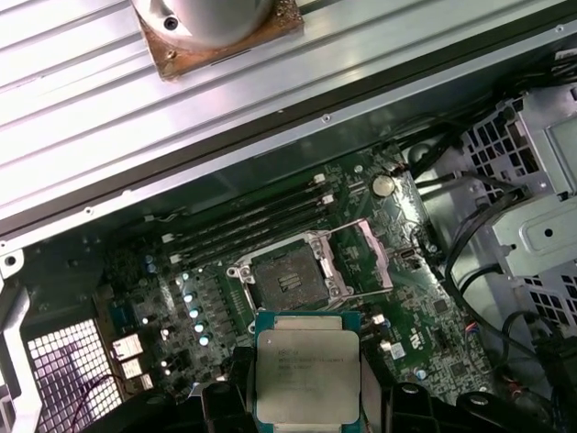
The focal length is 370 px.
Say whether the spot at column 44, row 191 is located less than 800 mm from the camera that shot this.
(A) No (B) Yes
(B)
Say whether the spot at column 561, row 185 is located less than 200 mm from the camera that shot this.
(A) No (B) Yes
(A)
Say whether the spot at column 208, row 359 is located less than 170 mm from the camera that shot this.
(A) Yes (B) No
(B)
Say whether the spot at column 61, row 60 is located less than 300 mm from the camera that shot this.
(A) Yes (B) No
(B)
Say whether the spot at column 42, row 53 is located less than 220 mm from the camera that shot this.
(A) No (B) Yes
(A)
